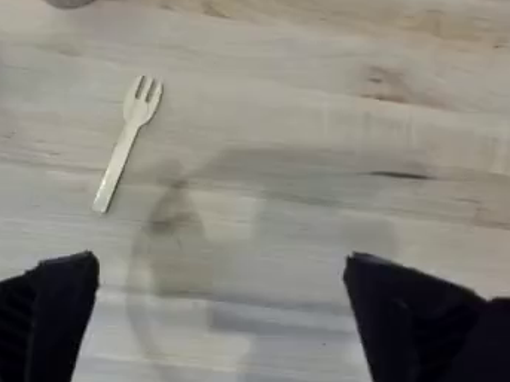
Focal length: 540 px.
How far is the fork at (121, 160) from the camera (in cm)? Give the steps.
True size ≈ 11.1 cm
Endpoints: (105, 211), (149, 77)
Size in the image = √((149 - 105)² + (211 - 77)²) = 141 px
Depth = focal length · true size / size in the image = 540 · 11.1 / 141 = 42.5 cm
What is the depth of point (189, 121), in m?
0.432
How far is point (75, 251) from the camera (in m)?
0.435
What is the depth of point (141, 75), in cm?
42.6
